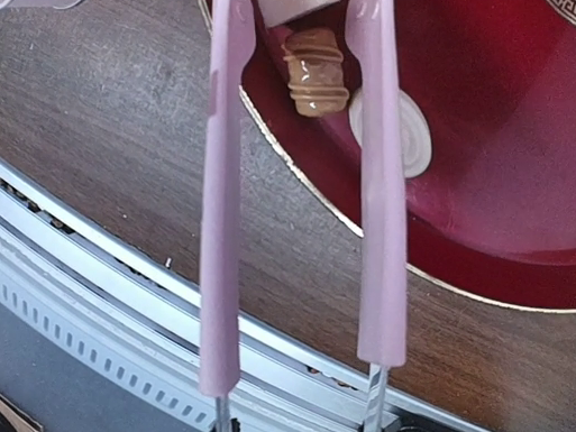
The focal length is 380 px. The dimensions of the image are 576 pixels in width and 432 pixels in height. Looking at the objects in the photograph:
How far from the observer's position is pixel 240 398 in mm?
223

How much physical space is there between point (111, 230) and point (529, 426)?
0.301 meters

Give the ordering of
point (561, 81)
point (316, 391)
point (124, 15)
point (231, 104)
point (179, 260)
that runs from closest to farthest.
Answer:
point (231, 104) → point (561, 81) → point (124, 15) → point (179, 260) → point (316, 391)

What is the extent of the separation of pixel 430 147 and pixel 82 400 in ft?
1.080

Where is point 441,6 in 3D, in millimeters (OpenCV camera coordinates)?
(55, -77, 117)

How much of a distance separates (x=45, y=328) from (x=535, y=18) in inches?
13.49

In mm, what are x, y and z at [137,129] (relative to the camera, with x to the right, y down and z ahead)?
(-69, -40, 163)

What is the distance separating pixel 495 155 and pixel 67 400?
374 mm

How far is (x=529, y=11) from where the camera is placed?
0.109 m

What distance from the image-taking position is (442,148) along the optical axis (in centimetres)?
13.9

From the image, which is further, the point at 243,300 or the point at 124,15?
the point at 243,300

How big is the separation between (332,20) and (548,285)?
14.4 centimetres

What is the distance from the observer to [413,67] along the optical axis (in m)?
0.129

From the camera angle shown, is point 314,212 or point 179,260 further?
point 179,260

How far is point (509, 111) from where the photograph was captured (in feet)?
0.419

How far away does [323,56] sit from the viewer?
122 mm

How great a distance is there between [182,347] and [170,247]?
7.2 cm

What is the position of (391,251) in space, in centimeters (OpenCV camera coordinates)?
(1.9, 0.6, 6.8)

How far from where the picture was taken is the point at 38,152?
178 mm

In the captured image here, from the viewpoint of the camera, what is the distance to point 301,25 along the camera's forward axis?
0.129m

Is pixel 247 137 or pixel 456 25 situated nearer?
pixel 456 25

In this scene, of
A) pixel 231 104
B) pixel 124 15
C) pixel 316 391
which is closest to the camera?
pixel 231 104

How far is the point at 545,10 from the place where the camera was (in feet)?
0.351
